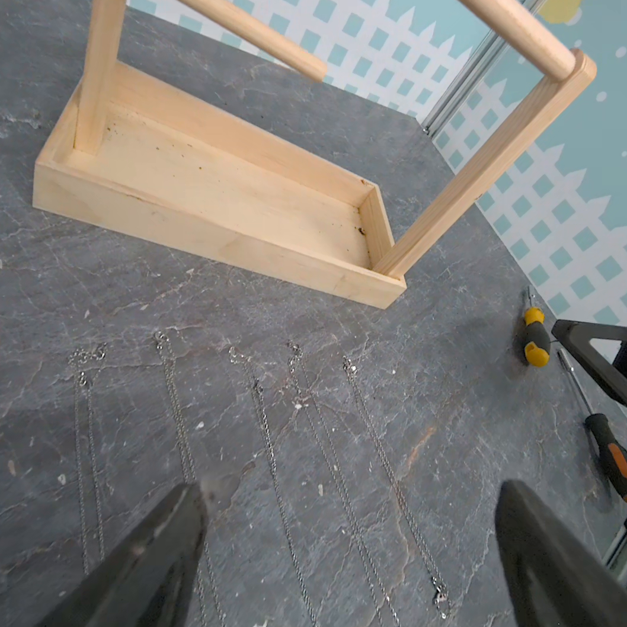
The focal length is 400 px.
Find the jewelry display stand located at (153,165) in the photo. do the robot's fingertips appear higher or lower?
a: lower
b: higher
a: lower
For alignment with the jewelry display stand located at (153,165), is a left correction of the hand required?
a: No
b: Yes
b: Yes
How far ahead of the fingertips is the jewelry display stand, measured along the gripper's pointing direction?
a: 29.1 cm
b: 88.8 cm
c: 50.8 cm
a: 29.1 cm
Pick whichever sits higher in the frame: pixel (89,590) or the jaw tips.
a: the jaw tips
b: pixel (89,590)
a: the jaw tips
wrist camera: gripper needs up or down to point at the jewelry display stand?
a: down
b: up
b: up
